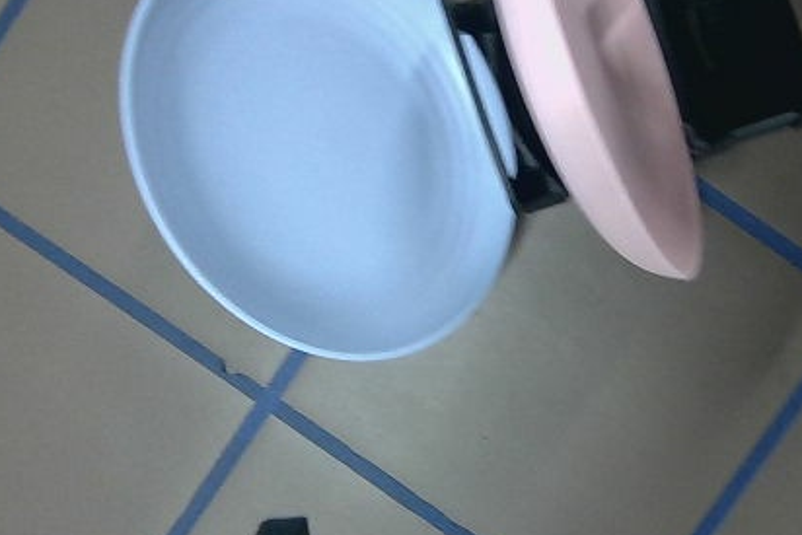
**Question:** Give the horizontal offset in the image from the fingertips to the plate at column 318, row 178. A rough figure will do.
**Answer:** left by 11 centimetres

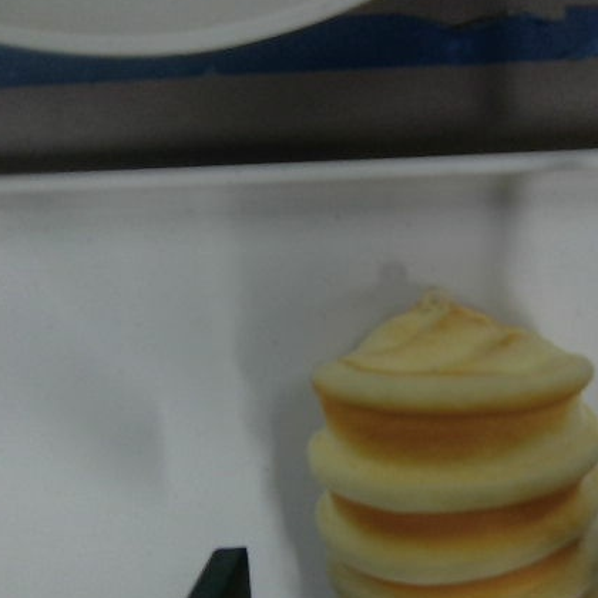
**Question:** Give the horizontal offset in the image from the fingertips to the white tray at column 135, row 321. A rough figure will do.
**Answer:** left by 7 centimetres

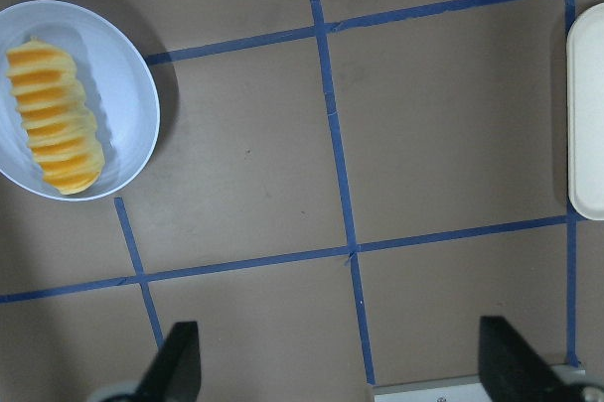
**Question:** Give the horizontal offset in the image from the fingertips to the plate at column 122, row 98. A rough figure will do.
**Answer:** left by 20 centimetres

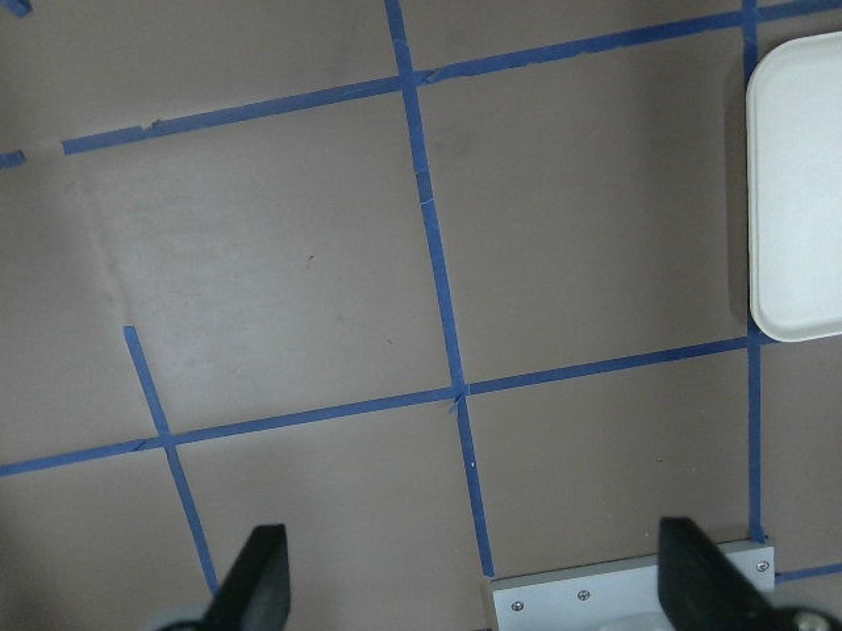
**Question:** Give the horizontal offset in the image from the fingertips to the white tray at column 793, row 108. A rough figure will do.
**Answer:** right by 25 centimetres

